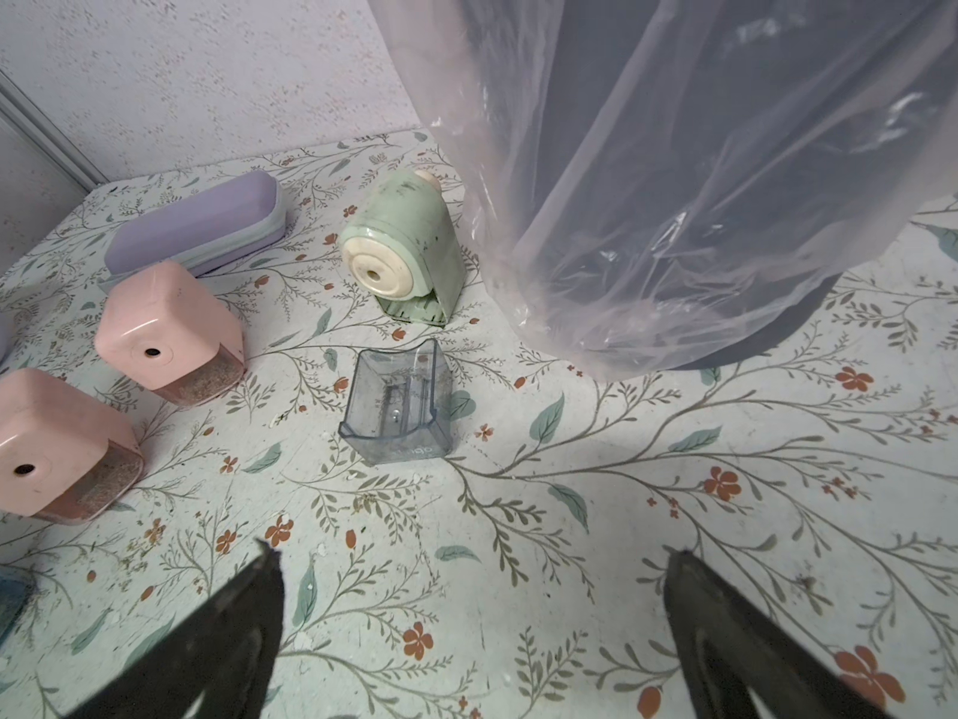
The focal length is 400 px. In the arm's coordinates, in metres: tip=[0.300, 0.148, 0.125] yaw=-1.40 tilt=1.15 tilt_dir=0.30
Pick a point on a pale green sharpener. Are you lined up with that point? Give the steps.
Pale green sharpener: pixel (396, 241)
Spot straight below the gripper: (545, 637)
Error right in the picture: about -0.059 m
Error up in the picture: about 0.172 m
Picture right, in the arm's axes = (cos(yaw), sin(yaw)) = (cos(-1.40), sin(-1.40)) = (0.170, -0.985)
Picture up, in the arm's axes = (-sin(yaw), cos(yaw)) = (0.985, 0.170)
Move = error right * picture right + error up * picture up = -0.059 * (0.170, -0.985) + 0.172 * (0.985, 0.170) = (0.159, 0.087) m
New position = tip + move = (0.300, 0.148) + (0.159, 0.087) = (0.459, 0.235) m
Distance to move = sqrt(0.159^2 + 0.087^2) = 0.181 m
Lined up (within 0.02 m)? 0.181 >= 0.02, so no
